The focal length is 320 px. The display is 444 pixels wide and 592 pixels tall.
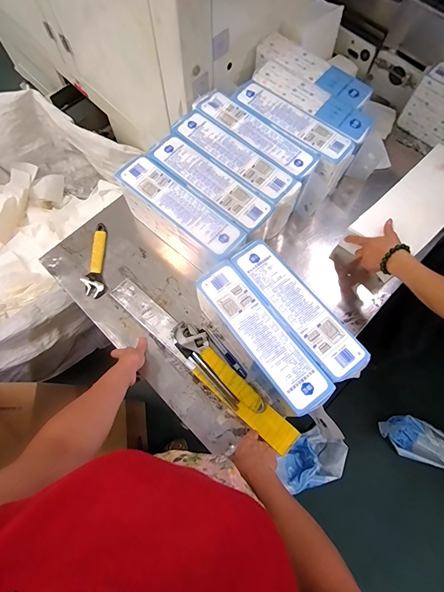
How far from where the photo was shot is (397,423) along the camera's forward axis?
1.30 meters

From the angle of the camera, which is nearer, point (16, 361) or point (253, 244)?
point (253, 244)

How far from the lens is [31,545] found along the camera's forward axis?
0.719ft

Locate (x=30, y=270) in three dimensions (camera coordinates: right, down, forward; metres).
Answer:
(-0.825, -0.111, 1.384)

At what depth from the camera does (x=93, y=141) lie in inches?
52.01

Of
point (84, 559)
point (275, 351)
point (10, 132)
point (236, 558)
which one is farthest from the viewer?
point (10, 132)

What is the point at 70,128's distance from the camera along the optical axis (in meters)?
1.35

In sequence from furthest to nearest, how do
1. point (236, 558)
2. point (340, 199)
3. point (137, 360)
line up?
point (340, 199), point (137, 360), point (236, 558)

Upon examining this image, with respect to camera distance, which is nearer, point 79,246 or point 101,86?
point 79,246

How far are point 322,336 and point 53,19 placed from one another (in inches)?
53.12

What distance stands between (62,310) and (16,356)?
0.684 feet

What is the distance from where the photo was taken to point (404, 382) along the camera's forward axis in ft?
4.53

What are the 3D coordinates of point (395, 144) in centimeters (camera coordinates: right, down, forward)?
(51.4, -44.7, 95.3)

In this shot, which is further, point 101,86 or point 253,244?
point 101,86

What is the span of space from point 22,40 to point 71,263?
166.9cm

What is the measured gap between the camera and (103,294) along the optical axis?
0.80 meters

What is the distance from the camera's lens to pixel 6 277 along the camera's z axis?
50.56 inches

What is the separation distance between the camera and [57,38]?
114.3 cm

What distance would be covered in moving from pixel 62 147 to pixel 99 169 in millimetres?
380

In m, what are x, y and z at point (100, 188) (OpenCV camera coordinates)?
(-0.571, -0.504, 1.509)

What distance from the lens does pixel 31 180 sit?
1597mm

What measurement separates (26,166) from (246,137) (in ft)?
4.42

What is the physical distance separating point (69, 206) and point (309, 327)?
140.8 centimetres
